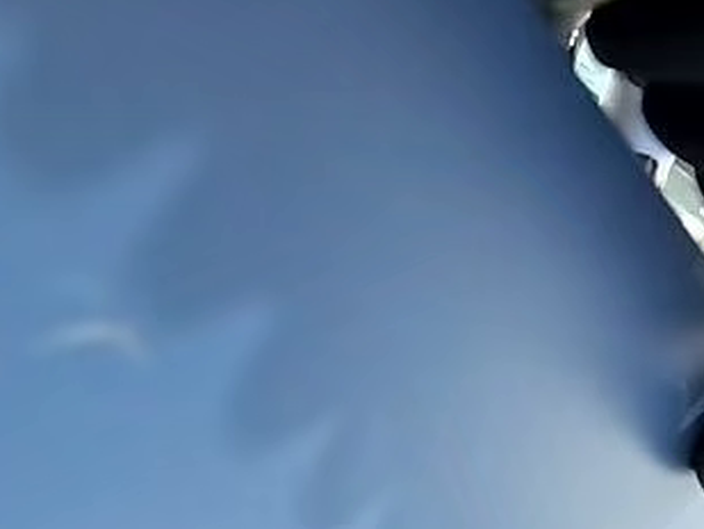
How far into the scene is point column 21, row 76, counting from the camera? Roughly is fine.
~0.07 meters
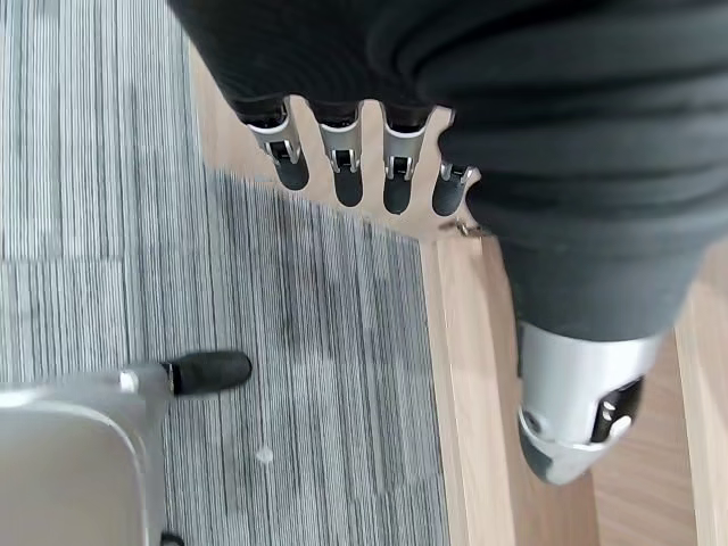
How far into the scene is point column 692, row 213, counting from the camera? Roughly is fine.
~0.04 meters
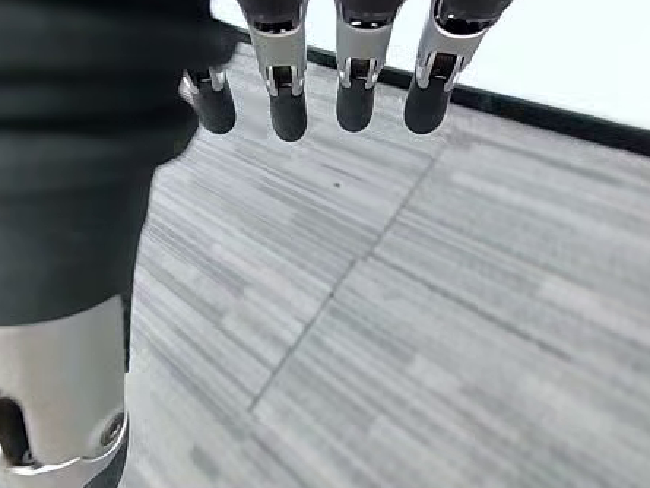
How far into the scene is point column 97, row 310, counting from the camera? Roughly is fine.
~0.07 meters
